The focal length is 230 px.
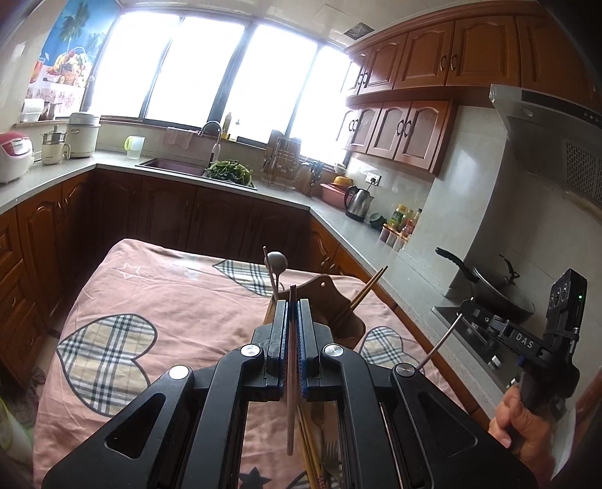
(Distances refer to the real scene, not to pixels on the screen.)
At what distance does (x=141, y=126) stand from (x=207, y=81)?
67.6cm

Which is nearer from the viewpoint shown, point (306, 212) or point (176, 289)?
point (176, 289)

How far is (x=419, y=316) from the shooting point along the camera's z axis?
1.954ft

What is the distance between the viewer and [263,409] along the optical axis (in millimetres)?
286

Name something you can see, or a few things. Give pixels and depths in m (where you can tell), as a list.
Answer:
- metal spoon [277, 263]: 0.341 m
- grey counter [350, 225]
- wooden holder [331, 297]: 0.365 m
- pink cloth [181, 301]: 0.431 m
- dark brown chopstick [292, 395]

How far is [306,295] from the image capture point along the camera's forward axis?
0.350 m

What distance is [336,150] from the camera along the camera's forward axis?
207.6 cm

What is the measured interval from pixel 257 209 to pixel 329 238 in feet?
1.584

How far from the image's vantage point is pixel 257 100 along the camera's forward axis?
1.729 m

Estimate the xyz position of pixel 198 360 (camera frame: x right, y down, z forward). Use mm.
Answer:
(-148, 185, 324)

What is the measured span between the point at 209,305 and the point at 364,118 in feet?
5.443

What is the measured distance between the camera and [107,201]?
1.083 metres

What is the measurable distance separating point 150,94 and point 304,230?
1774 millimetres

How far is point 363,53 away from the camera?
1335 mm

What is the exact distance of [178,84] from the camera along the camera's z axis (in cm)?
146.9

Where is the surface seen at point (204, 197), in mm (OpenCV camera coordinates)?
(-497, -285, 1267)

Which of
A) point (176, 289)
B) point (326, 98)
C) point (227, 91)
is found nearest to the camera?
point (176, 289)

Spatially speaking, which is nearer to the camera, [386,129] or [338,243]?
[338,243]
